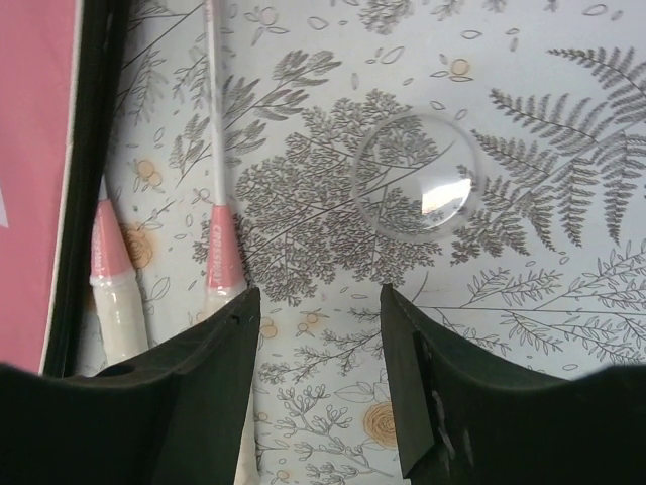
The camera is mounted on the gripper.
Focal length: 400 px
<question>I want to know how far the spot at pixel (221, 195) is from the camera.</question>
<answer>About 20.8 cm.</answer>
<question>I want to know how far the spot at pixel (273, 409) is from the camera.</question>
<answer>About 27.2 cm.</answer>
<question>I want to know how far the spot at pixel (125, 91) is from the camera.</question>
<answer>About 21.1 cm.</answer>
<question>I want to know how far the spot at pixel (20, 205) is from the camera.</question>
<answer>About 22.1 cm.</answer>
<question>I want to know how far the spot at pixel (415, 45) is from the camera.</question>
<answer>About 18.5 cm.</answer>
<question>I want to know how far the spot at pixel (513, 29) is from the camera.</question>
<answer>About 17.7 cm.</answer>
